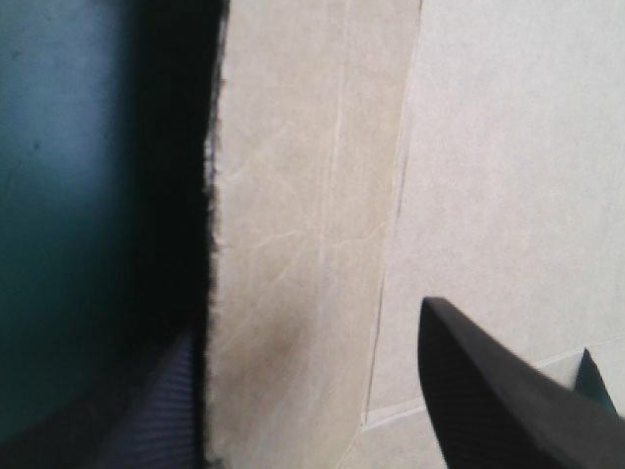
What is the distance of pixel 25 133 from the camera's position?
0.12 metres

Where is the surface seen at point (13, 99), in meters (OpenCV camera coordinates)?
(-0.070, -0.032, 0.113)

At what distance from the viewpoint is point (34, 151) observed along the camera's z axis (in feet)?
0.39

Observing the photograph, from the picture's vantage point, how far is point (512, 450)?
72 millimetres

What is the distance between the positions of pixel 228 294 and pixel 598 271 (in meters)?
0.26

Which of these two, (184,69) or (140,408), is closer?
(140,408)

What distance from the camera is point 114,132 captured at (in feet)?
0.41

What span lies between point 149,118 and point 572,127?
0.687 ft

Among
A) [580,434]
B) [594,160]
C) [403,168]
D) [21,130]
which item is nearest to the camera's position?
[580,434]

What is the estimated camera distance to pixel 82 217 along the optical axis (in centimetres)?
12.7

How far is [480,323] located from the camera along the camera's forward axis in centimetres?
24.1

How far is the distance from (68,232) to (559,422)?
0.12m

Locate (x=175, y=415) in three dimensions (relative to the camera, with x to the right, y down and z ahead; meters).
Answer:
(-0.026, 0.034, 0.094)

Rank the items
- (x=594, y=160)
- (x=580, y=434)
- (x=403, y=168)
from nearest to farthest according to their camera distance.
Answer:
(x=580, y=434)
(x=403, y=168)
(x=594, y=160)

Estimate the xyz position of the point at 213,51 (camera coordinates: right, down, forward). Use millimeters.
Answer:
(-28, -51, 134)

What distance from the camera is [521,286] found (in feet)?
0.83

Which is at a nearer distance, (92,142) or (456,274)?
(92,142)

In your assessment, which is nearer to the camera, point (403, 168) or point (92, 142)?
point (92, 142)

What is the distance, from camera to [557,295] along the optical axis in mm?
276

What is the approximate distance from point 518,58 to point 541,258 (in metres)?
0.10

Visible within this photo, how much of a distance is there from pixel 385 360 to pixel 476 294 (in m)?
0.06

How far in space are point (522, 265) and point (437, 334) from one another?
0.17 metres

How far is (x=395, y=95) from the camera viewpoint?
0.17m
